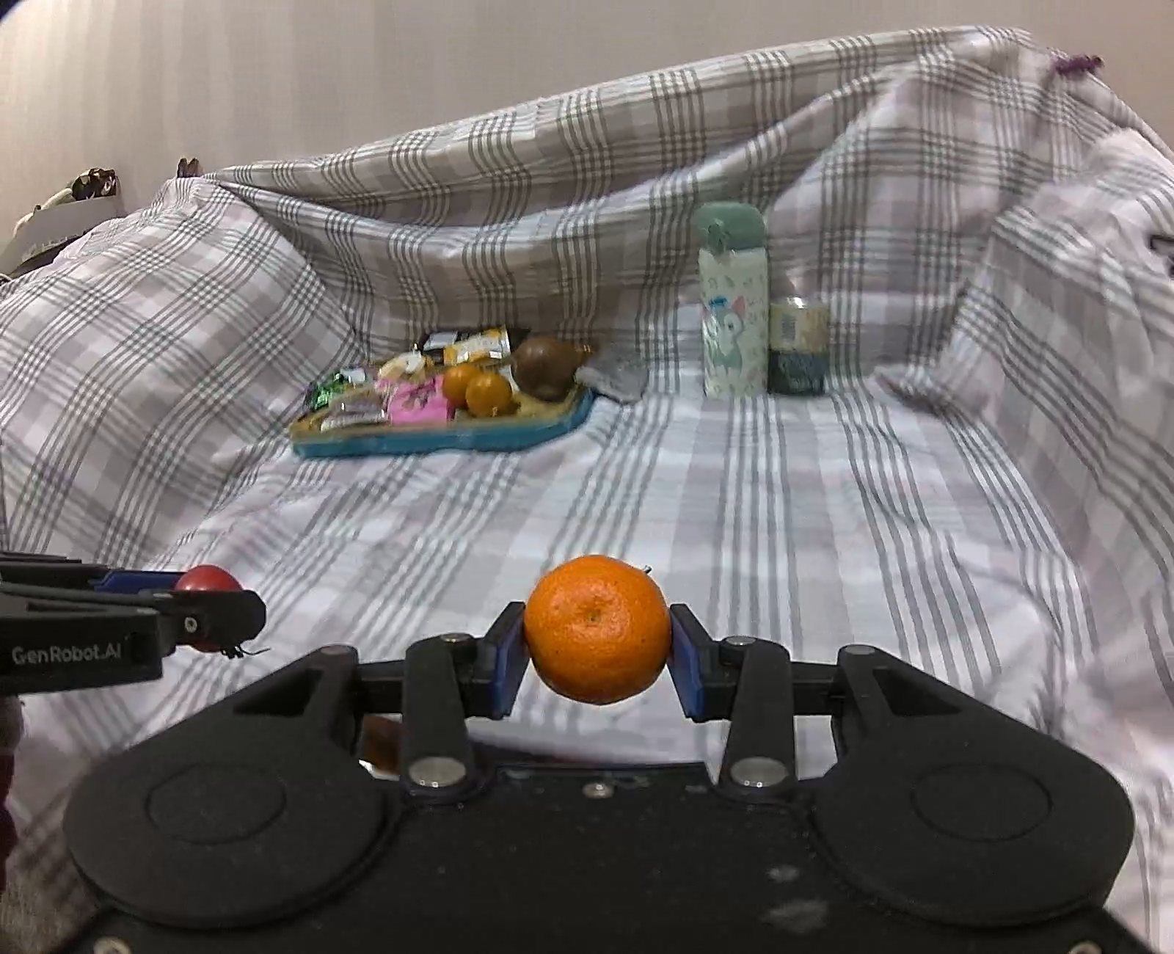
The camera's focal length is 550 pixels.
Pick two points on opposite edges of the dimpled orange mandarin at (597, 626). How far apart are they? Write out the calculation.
True size ≈ 3.7 cm
Endpoints: (578, 557), (618, 702)
Apparent size = sqrt((618 - 578)^2 + (702 - 557)^2) = 150 px
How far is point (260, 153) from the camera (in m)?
0.56
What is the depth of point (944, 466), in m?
0.36
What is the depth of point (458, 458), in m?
0.45
